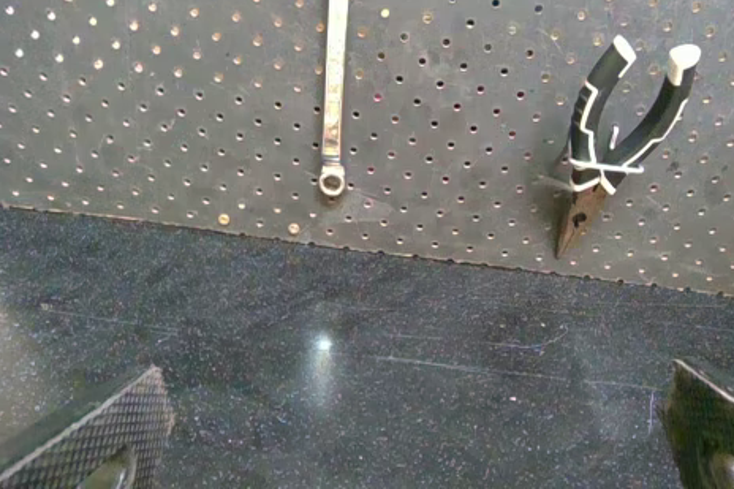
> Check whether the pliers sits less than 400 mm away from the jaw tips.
Yes
